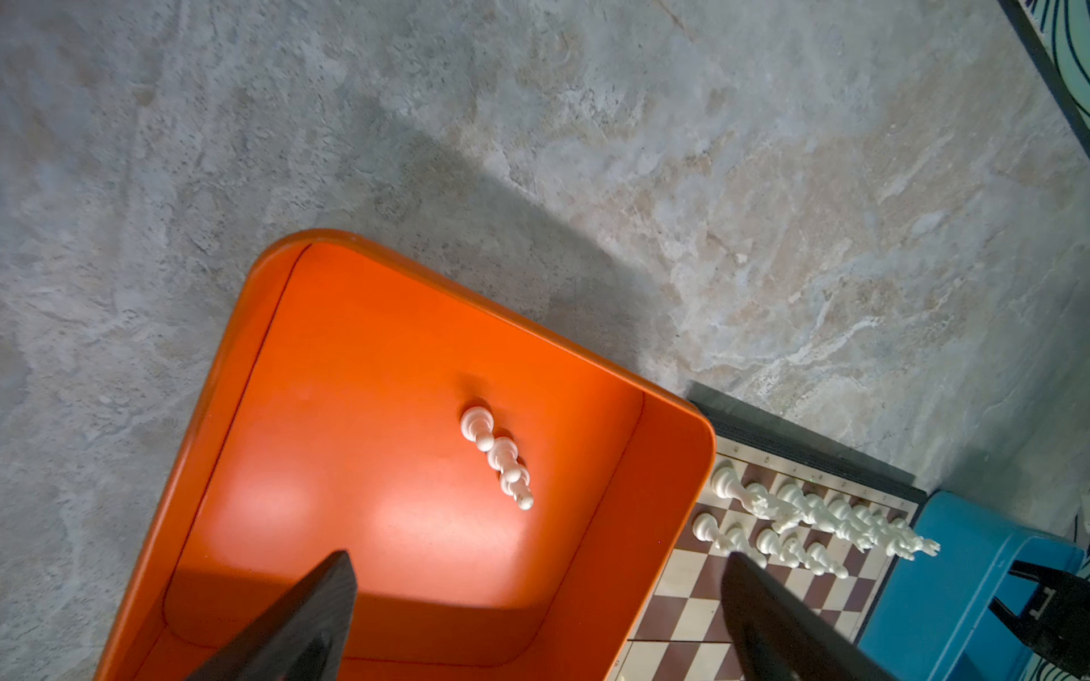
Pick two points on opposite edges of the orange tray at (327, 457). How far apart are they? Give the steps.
Actual span ~ 18.6 cm
Opposite edges: (183, 441), (634, 618)
Span in the image = sqrt((634 - 183)**2 + (618 - 441)**2) = 484 px
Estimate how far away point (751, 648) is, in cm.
8.2
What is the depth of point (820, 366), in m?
0.271
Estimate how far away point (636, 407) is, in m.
0.219
